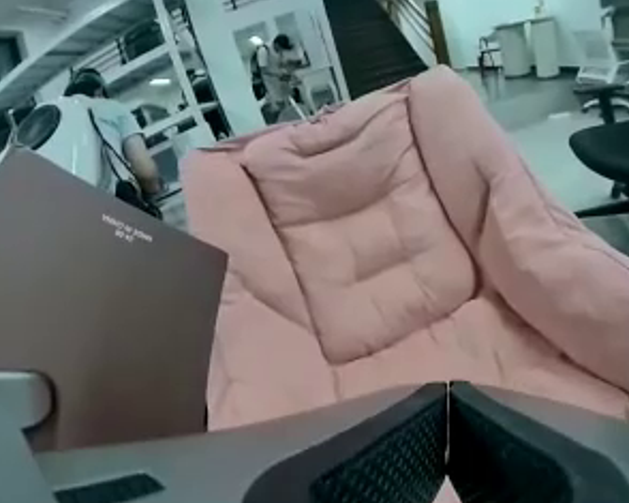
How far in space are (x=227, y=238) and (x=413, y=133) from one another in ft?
1.42

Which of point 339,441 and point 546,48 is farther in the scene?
point 546,48

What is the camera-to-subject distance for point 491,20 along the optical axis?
349.5 cm

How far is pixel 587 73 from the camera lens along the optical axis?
1983mm

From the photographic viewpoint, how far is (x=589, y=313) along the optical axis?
12.08 inches

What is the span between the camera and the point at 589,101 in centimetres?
213.8

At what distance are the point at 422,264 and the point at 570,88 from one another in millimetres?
3542

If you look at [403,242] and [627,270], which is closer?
[627,270]

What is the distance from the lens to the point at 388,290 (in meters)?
0.65

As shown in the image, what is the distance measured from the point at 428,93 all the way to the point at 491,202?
29.0 cm

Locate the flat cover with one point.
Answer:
[84,298]

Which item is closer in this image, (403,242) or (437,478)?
(437,478)

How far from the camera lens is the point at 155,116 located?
2.15 metres

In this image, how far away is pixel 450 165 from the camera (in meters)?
0.59

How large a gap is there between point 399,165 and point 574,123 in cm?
271.8

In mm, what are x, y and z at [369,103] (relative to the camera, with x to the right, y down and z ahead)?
(102, -318, 660)

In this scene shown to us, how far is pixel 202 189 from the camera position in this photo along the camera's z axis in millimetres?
655

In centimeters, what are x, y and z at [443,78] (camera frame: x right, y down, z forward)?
(26.0, -38.7, 61.4)
